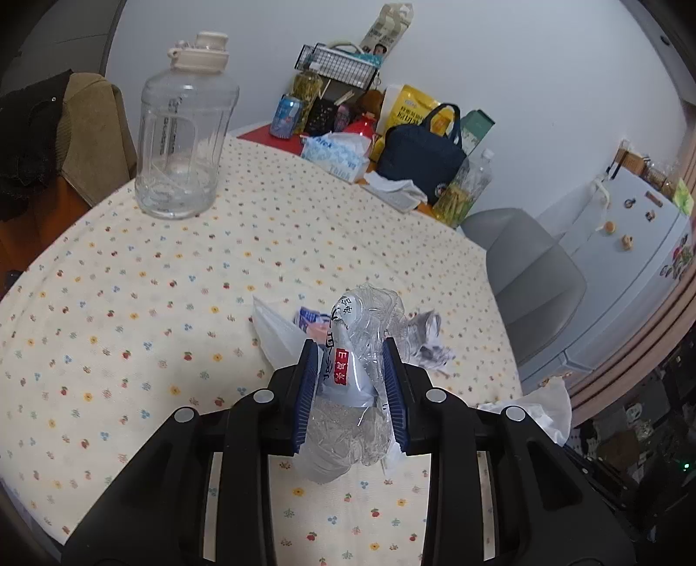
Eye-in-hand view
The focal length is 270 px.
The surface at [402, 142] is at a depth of 63.4 centimeters.
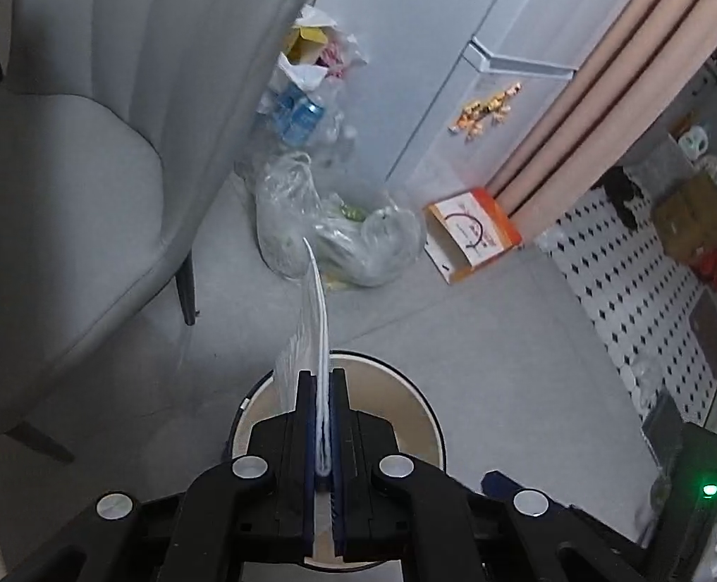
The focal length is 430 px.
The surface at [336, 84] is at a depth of 90.5 centimeters.
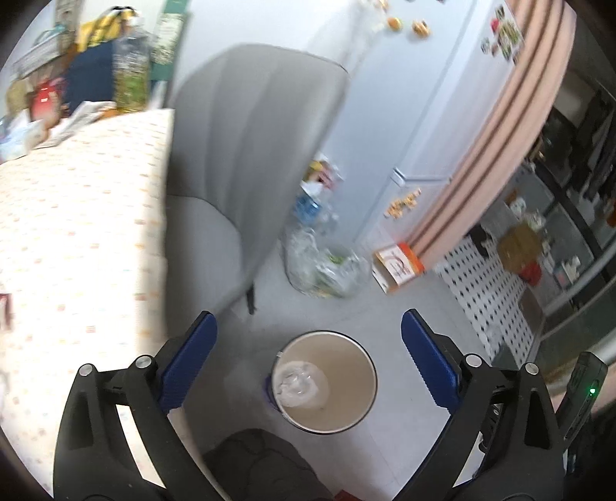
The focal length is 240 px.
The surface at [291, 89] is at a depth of 39.9 centimeters.
